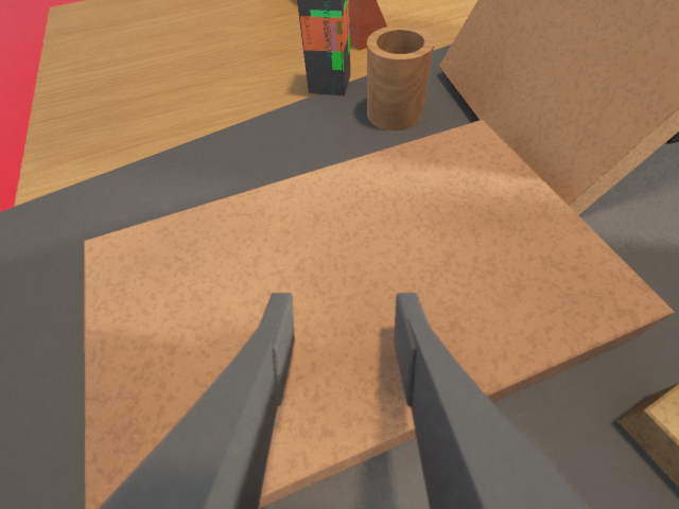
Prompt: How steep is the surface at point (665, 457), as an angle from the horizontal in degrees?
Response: 90

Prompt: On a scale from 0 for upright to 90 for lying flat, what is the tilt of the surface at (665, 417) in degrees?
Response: 89

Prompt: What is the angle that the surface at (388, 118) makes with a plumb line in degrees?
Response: 1

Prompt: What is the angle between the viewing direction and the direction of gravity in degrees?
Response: 35

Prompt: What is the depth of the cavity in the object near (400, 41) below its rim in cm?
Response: 4

